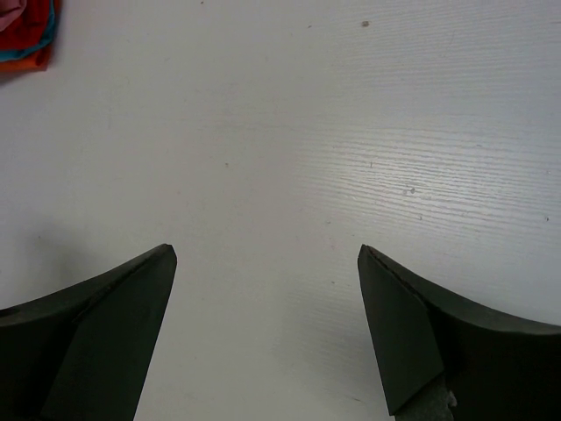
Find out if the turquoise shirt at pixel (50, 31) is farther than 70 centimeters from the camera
No
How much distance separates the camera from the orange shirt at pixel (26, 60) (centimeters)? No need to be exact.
54 centimeters
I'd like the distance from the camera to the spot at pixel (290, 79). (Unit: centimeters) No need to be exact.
33 centimeters
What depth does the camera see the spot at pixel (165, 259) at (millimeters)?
137 millimeters
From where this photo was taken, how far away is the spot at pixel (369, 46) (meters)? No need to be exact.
0.30 meters
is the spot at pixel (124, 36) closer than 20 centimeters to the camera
No
